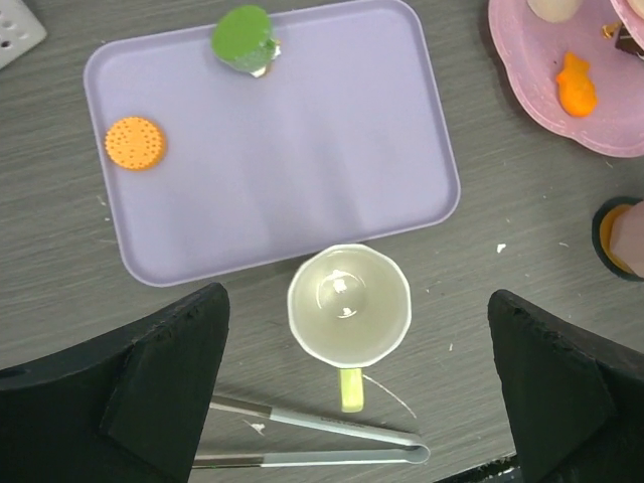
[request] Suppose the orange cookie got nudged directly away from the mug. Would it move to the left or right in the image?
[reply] Left.
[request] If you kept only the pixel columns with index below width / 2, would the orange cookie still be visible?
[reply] Yes.
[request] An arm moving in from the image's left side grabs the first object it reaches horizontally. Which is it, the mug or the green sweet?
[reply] The green sweet.
